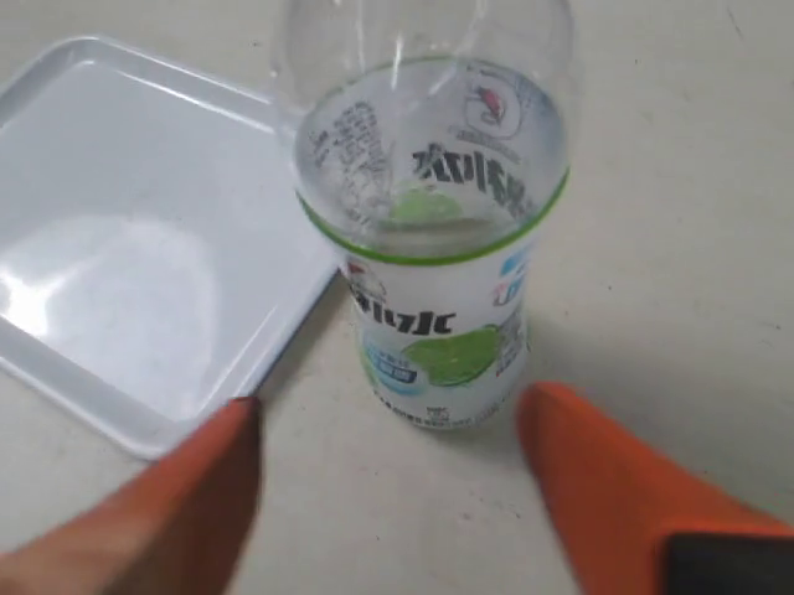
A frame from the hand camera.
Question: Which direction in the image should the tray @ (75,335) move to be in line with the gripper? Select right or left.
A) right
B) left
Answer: A) right

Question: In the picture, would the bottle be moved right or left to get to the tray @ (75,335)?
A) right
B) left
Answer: B) left

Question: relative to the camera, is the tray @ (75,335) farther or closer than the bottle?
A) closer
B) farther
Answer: B) farther

